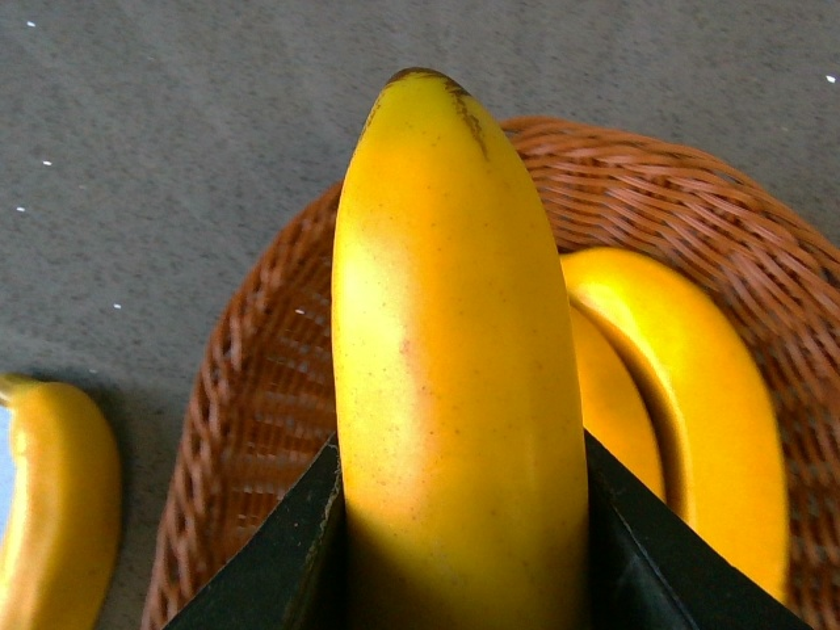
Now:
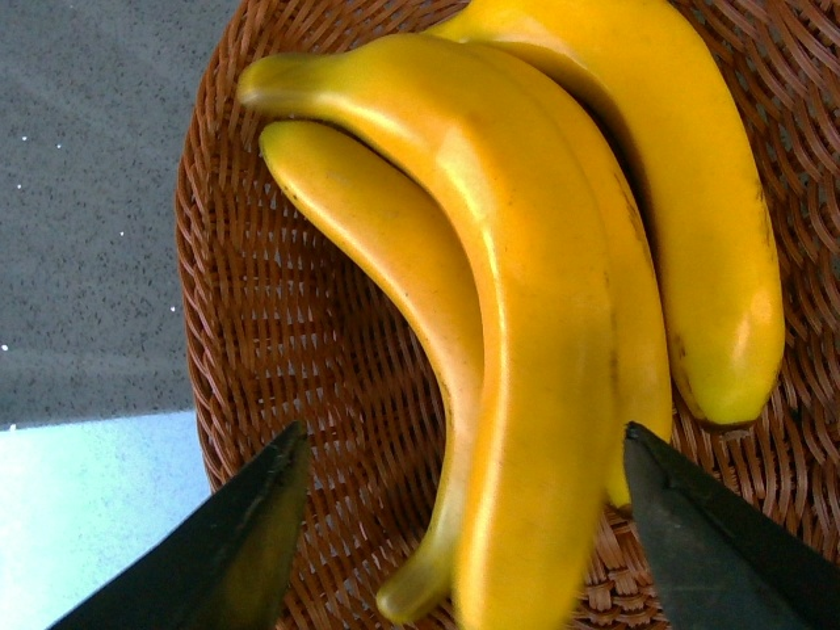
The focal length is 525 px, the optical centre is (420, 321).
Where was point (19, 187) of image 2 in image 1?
[25, 213]
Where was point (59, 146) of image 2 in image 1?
[87, 190]
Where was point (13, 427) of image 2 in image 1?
out of view
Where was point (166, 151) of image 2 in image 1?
[199, 243]
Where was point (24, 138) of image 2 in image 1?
[52, 167]
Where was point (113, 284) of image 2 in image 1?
[92, 358]
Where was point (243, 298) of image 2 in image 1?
[245, 465]
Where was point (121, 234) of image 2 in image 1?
[120, 308]
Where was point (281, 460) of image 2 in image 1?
on the gripper
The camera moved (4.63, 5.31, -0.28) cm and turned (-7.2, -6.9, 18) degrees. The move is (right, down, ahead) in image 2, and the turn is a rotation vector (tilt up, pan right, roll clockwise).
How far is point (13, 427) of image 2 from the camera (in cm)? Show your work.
Match in image 1: out of view, so can't triangulate
Depth by eye ≈ 30.8 cm
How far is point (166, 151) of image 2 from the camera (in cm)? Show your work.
Match in image 1: (199, 243)
Lens distortion: small
Corrected for the turn = (199, 243) rotated by (7.2, 6.9, -18) degrees = (243, 241)
Shift in y = 241 - 151 = 90 px
Pixels from centre = 241 - 321 = -80 px
Depth = (focal length × move down - pixels from centre × move ahead) / shift = (525 × 5.31 - (-80) × (-0.28)) / 90 = (2787.75 - 22.4) / 90 = 2765.35 / 90 = 30.7 cm
